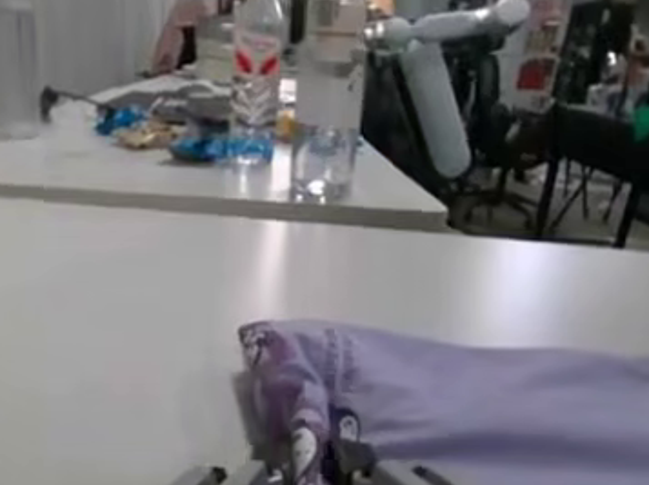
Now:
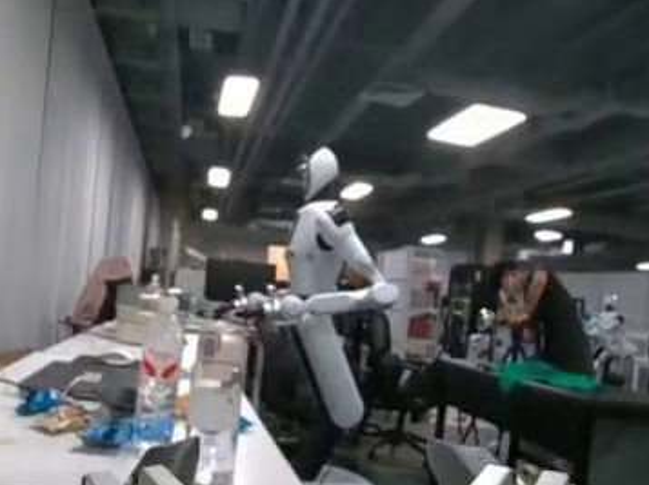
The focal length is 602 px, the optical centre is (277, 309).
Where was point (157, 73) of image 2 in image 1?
out of view
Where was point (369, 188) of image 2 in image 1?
out of view
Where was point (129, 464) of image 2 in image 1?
[227, 176]
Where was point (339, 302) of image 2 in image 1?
[454, 24]
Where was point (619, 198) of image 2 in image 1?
out of view
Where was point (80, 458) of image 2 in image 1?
[170, 170]
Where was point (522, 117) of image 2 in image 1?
out of view
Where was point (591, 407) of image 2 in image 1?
out of view
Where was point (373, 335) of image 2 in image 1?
[481, 80]
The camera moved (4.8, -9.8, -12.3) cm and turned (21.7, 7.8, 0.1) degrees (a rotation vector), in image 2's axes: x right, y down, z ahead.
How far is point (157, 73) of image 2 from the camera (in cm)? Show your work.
Same point in image 1: out of view, so can't triangulate
Depth by eye ≈ 686.8 cm
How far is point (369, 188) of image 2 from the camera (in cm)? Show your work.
Same point in image 1: out of view, so can't triangulate
Depth by eye ≈ 883.4 cm
